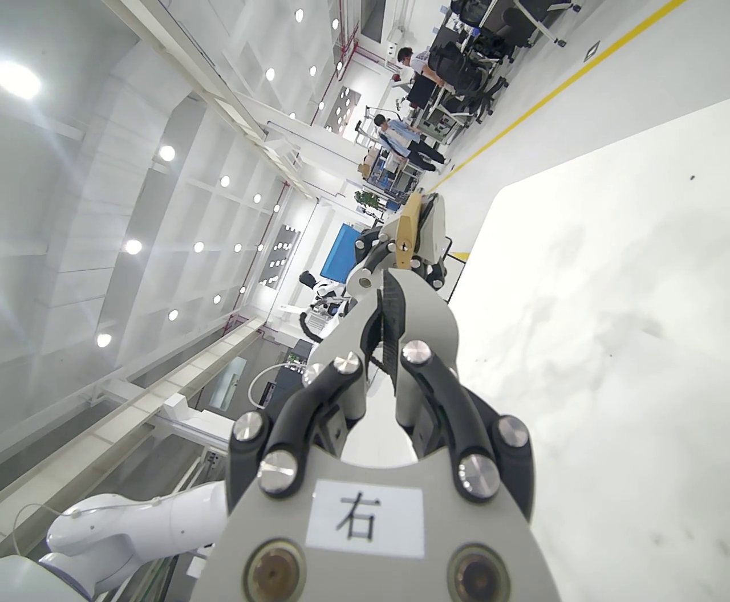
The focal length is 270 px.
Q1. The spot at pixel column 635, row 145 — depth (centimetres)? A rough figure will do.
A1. 33 centimetres

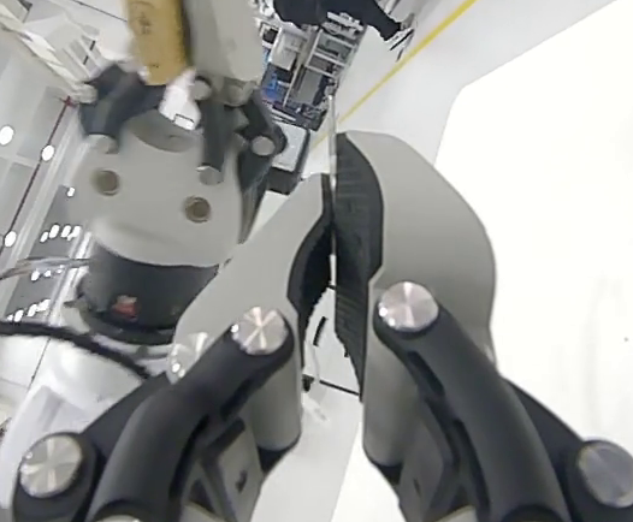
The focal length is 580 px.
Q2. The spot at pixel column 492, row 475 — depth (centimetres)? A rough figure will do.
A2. 8 centimetres

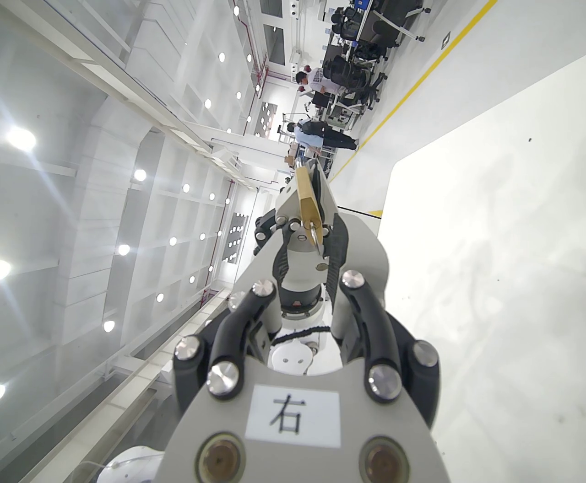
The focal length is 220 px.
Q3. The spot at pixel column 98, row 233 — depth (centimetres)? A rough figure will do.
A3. 399 centimetres

